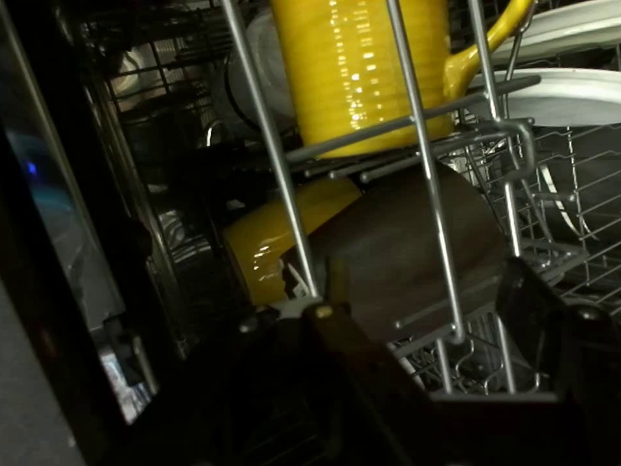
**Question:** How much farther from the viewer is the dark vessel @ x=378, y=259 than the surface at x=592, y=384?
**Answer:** about 5.8 inches

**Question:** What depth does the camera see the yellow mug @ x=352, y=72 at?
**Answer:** about 8.1 inches

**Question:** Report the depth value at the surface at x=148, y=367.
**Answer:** about 7.1 inches

